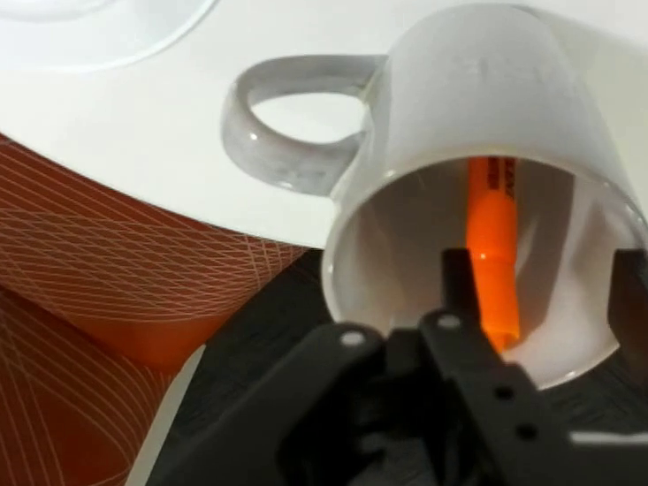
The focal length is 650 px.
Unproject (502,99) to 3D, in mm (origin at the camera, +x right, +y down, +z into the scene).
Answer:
(47, -38, 165)

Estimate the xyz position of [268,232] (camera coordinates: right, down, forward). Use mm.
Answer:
(-27, -5, 333)

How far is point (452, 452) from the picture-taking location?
103mm

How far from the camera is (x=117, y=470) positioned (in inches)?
31.01

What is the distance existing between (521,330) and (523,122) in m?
0.08

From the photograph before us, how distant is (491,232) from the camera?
20.7cm

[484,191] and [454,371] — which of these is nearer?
[454,371]

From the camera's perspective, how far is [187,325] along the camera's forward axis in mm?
815

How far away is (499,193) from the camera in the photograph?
0.21m

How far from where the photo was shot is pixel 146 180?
32.2 cm

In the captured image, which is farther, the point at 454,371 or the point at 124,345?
the point at 124,345

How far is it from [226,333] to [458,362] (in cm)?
136.6

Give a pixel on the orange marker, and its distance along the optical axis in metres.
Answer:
(492, 231), 0.207 metres

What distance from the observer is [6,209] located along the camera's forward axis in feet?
2.34

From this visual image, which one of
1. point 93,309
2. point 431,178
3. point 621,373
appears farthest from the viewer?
point 621,373

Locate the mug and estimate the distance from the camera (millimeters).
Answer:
(496,89), 170 millimeters

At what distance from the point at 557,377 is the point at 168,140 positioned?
20.0 cm

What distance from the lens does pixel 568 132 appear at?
0.16 metres

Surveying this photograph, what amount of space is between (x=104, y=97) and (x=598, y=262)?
21.7 centimetres
